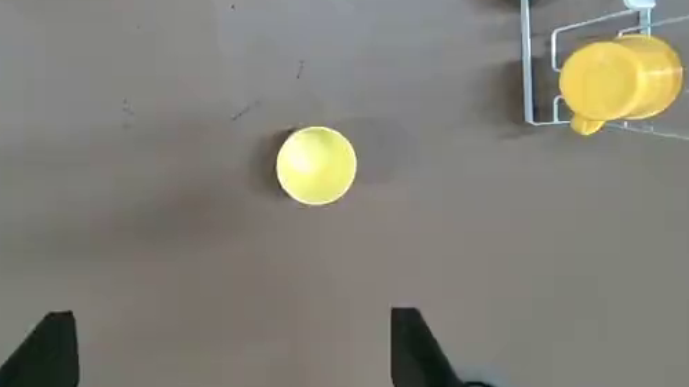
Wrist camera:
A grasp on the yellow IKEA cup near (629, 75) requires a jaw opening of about 64 mm.
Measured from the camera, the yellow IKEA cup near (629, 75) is 422 mm away.
